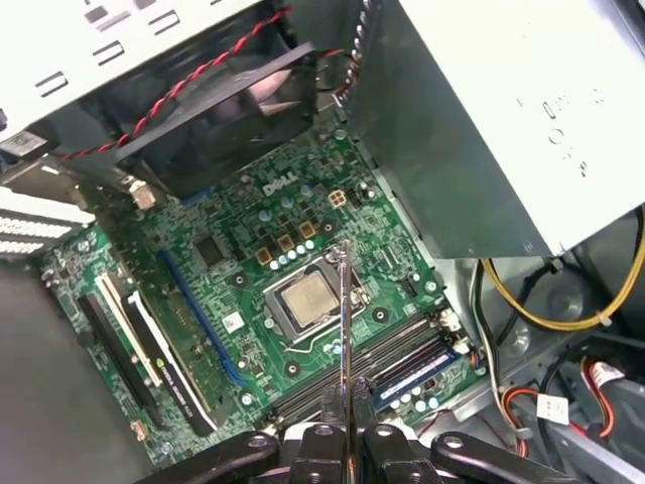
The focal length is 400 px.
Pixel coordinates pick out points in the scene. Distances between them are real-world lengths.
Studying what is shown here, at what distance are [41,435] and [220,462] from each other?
18.8 cm

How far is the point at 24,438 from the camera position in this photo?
20.6 cm

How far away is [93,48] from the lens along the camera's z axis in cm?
13.7

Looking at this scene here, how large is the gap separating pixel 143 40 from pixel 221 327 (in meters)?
0.200

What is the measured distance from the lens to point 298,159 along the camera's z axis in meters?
0.298

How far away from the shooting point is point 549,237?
157 millimetres

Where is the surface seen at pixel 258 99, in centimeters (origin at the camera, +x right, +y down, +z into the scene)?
(-3.0, -7.0, 18.9)

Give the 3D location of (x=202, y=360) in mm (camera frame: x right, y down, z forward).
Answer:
(-73, 69, 243)

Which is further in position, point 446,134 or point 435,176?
point 435,176

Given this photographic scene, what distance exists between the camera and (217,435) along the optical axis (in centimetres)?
28.6

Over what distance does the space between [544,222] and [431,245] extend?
13.7 cm

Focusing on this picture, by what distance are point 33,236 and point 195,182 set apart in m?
0.120

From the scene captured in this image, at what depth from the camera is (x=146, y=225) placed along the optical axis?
0.288 meters

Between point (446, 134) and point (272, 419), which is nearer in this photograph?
point (446, 134)

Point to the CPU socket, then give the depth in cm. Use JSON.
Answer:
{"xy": [307, 298], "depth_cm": 28.7}

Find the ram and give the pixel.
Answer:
[343, 323]

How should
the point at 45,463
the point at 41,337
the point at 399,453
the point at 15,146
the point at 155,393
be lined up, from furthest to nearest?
1. the point at 155,393
2. the point at 41,337
3. the point at 45,463
4. the point at 15,146
5. the point at 399,453

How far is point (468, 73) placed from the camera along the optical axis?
15.9cm

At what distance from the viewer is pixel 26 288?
268mm
